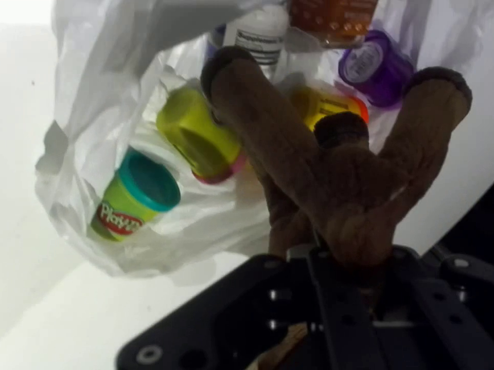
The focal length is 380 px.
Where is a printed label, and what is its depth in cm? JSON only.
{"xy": [365, 58], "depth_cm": 31.0}
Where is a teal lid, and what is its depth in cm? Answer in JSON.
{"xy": [147, 180], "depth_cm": 26.8}
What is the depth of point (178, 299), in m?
0.450
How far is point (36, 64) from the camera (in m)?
0.220
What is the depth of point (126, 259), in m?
0.284
